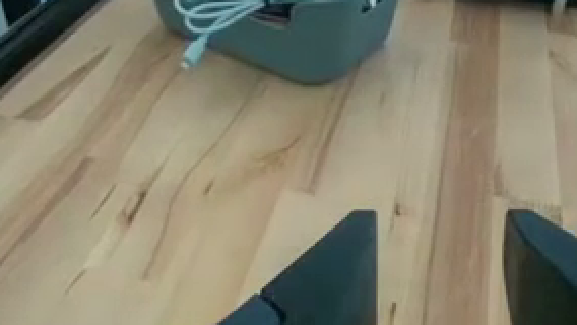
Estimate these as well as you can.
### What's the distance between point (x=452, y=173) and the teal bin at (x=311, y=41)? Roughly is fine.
Best guess: 14cm.

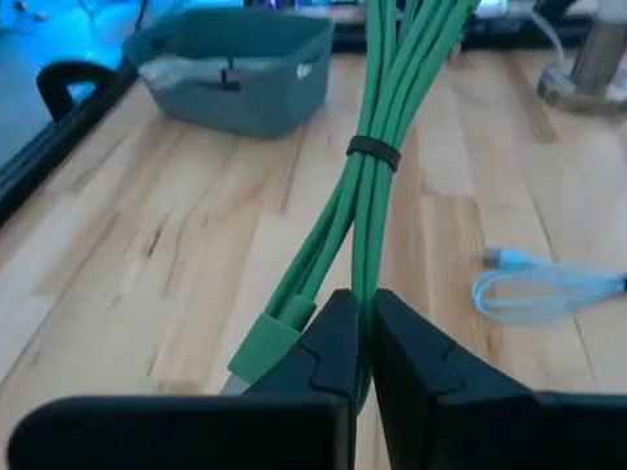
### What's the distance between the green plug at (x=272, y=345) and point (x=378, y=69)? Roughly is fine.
Best guess: 7cm.

